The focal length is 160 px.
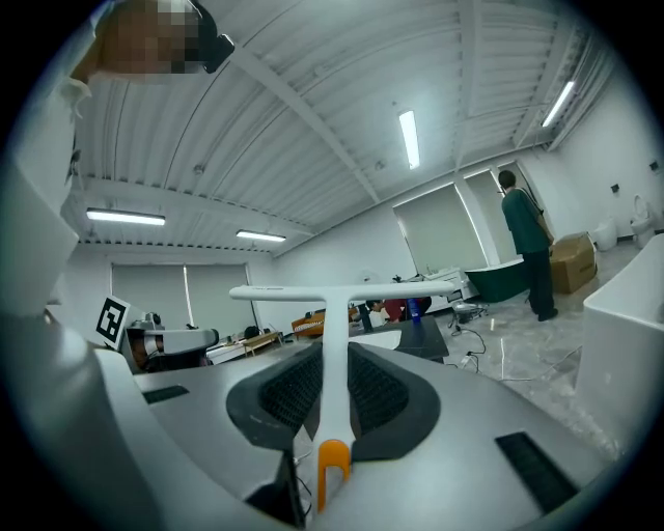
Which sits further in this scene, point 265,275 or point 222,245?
point 265,275

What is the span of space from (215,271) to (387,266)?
176.97 inches

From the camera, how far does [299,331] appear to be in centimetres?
381.0

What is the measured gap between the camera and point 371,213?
3.768 m

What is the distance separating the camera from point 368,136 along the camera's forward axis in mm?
1800

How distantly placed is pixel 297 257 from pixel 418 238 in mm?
3430

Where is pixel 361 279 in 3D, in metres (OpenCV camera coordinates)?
(0.692, 0.341, 3.887)

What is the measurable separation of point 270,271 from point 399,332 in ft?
15.683

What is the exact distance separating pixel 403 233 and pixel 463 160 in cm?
221.7

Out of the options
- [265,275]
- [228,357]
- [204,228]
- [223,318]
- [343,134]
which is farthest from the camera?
[265,275]

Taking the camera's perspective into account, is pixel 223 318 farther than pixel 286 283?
No

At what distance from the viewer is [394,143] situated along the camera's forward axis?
2.001 meters

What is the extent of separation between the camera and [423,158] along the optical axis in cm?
242.2

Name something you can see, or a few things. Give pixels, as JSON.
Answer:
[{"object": "squeegee", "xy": [330, 312]}]

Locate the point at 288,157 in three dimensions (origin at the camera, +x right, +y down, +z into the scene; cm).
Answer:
(-61.4, -148.6, 184.2)

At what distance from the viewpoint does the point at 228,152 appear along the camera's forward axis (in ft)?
4.698

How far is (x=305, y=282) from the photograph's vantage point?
4.626 meters

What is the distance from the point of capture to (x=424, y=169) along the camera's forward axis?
2.784 metres
